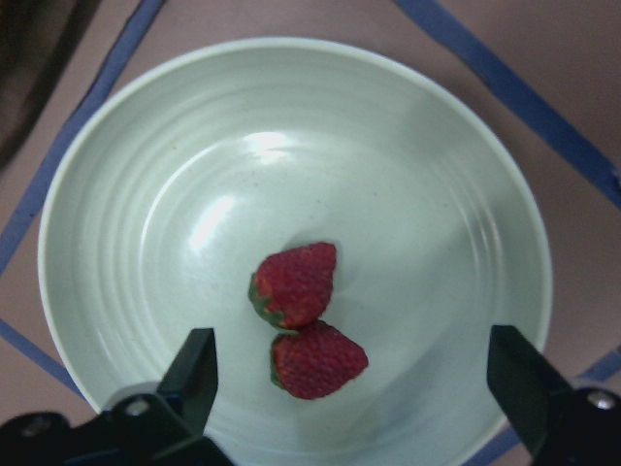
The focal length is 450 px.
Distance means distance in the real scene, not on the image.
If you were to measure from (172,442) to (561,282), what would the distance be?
15.7 centimetres

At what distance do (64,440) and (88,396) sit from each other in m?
0.12

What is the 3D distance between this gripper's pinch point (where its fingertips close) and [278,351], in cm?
3.5

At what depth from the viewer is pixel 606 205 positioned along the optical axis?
168 millimetres

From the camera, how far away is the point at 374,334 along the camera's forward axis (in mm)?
191

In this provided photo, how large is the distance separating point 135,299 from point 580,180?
18.8 cm

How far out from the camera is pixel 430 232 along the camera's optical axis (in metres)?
0.17

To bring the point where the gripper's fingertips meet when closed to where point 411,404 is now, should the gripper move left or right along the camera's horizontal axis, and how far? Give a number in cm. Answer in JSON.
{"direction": "right", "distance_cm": 2.8}

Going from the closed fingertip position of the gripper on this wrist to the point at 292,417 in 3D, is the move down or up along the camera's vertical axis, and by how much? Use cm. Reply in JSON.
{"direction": "down", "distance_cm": 4.7}

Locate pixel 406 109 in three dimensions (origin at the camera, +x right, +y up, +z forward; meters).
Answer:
(0.030, 0.041, 0.153)

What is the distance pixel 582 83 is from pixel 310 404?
168 millimetres

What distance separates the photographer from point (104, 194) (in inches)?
7.21

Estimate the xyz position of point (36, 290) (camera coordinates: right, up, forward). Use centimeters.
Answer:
(-13.7, -2.9, 22.0)

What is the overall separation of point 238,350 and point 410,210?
100 millimetres

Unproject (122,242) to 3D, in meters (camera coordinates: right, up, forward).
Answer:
(-0.083, -0.005, 0.193)

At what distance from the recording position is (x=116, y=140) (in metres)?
0.17

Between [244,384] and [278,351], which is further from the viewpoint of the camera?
[244,384]

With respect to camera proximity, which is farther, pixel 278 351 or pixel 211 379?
pixel 278 351

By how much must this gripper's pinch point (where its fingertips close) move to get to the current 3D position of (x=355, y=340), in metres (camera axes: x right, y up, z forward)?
(0.004, -0.008, 0.034)

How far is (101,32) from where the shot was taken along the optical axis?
7.00 inches

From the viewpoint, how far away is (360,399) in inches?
7.87

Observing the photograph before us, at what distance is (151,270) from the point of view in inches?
7.76

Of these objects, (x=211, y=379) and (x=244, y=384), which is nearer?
(x=211, y=379)

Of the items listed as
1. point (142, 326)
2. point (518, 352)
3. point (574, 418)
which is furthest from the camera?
point (142, 326)

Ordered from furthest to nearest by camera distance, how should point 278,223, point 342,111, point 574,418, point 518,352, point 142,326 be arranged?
point 142,326 → point 278,223 → point 342,111 → point 518,352 → point 574,418

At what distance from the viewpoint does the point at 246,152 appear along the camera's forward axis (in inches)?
6.87

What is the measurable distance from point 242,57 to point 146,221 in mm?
81
